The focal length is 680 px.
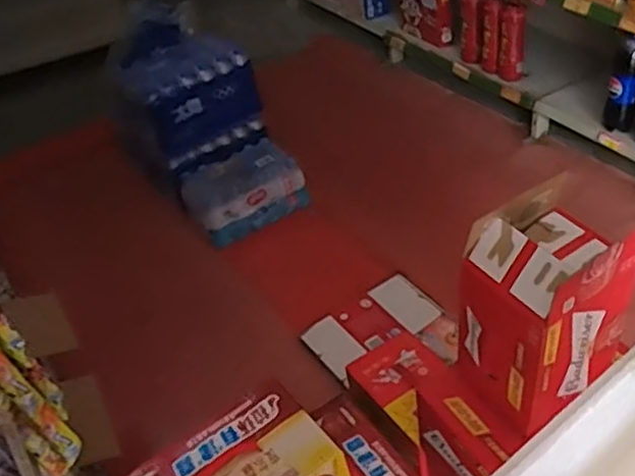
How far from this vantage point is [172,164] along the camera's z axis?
2073mm

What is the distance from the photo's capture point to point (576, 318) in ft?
2.908

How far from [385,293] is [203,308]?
568mm

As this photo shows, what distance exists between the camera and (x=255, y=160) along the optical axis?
2076 mm

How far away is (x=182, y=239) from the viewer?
6.571ft

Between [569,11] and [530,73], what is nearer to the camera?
[569,11]

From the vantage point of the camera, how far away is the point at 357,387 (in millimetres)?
1439

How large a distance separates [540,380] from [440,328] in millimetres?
784

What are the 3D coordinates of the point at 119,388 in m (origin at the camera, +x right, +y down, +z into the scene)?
(-0.515, 0.408, 1.868)

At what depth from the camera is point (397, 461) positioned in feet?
3.401

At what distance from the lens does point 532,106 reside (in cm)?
219.8

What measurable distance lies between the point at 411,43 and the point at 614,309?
1.933m

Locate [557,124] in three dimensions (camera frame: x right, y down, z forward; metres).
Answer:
(0.790, -0.369, 2.159)

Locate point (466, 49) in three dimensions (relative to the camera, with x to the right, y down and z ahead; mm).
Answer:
(535, -660, 2389)

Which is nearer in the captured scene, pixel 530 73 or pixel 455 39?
pixel 530 73

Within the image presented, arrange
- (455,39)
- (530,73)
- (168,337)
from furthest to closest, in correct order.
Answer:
(455,39), (530,73), (168,337)

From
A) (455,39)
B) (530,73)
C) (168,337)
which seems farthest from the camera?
(455,39)

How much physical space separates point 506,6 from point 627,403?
6.189 ft

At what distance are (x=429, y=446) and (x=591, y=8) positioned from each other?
1385 millimetres

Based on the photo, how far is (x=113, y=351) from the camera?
1894 millimetres

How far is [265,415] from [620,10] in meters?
1.561

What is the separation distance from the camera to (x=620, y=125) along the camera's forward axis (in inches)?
75.41

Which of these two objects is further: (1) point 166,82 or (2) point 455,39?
(2) point 455,39
